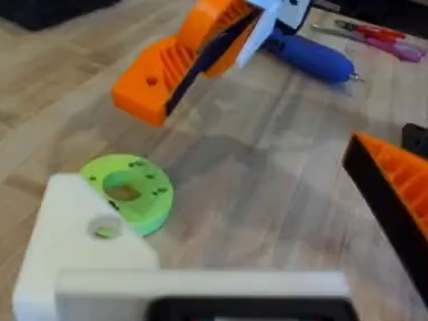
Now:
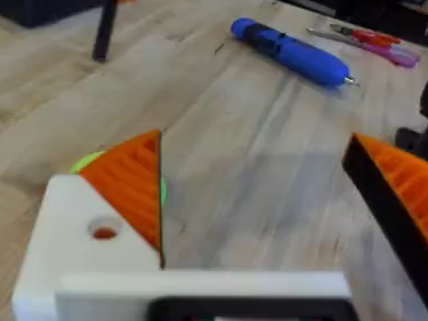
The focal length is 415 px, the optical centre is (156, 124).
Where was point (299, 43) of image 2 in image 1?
[303, 40]
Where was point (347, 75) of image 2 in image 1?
[352, 72]
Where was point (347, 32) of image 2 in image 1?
[352, 28]
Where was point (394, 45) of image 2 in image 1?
[399, 39]
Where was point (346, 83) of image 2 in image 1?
[351, 80]
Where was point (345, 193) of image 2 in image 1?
[349, 192]
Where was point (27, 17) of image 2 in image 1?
[31, 20]
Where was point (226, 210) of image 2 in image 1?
[231, 210]
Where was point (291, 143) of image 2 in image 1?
[296, 141]
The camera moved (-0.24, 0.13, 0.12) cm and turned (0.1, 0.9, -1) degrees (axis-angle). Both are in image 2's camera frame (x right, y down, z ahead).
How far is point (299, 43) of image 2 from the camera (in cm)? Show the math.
In image 1: (303, 40)
Lens distortion: small
Without the rotation = (303, 40) rotated by (-0.1, -0.9, 1) degrees = (297, 44)
Shift in x = 297 - 299 = -2 px, too small to triangulate
Depth by eye ≈ 64.1 cm
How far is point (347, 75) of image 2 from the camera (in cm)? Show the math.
In image 1: (352, 72)
Lens distortion: small
Without the rotation = (352, 72) rotated by (-0.1, -0.9, 1) degrees = (345, 76)
Shift in x = 345 - 347 = -2 px, too small to triangulate
Depth by eye ≈ 62.6 cm
